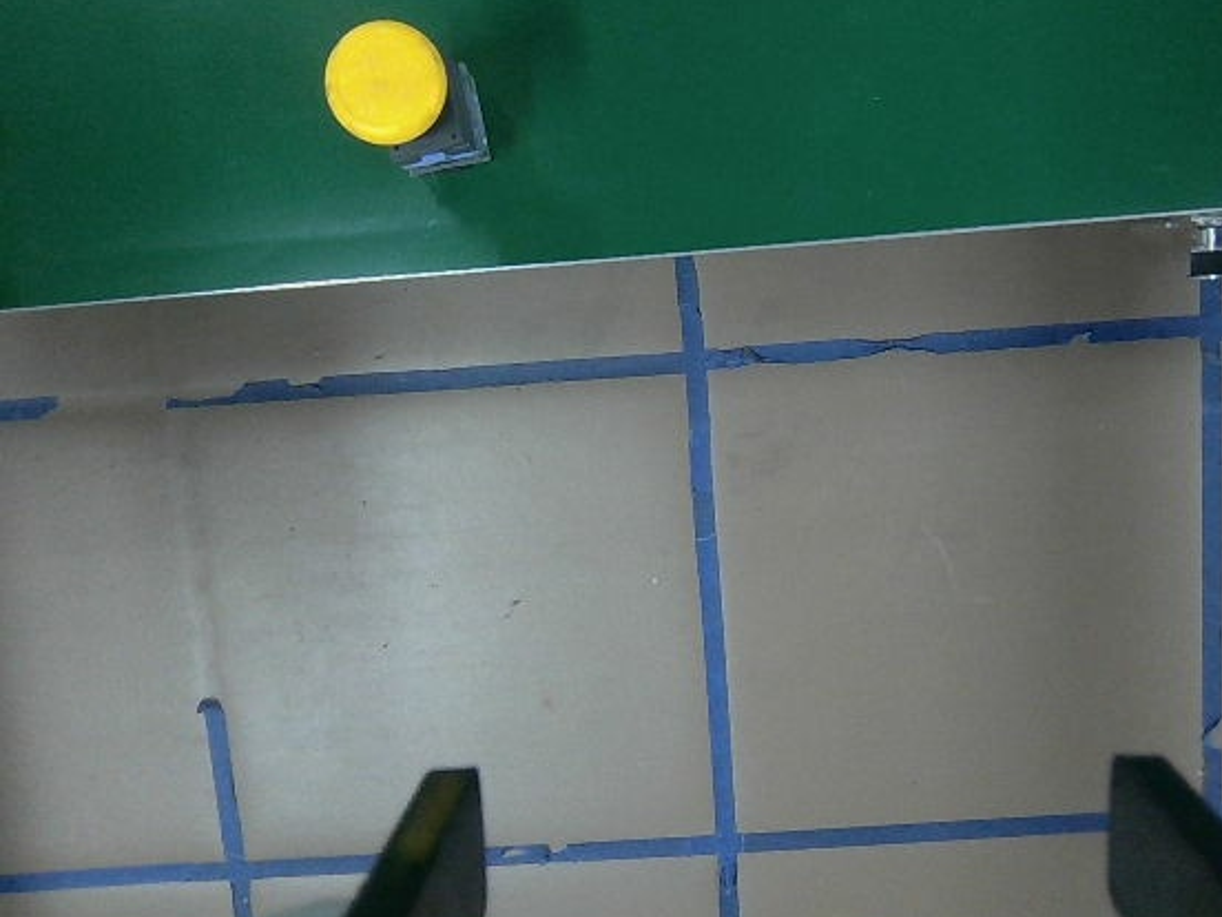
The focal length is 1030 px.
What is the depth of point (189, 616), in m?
0.498
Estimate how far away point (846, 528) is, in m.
0.487
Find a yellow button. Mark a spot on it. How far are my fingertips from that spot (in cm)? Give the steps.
Where the fingertips would meet: at (788, 783), depth ≈ 16.0 cm
Yellow button: at (386, 74), depth ≈ 34.9 cm
Ahead = object depth - fingertip depth = 34.9 - 16.0 = 18.9 cm
Right of the fingertips ≈ -12.2 cm
Down from the fingertips ≈ -17.2 cm
Distance = √(ahead² + right² + down²) = √(18.9² + (-12.2)² + (-17.2)²) = 28.3 cm
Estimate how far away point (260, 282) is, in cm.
40.6
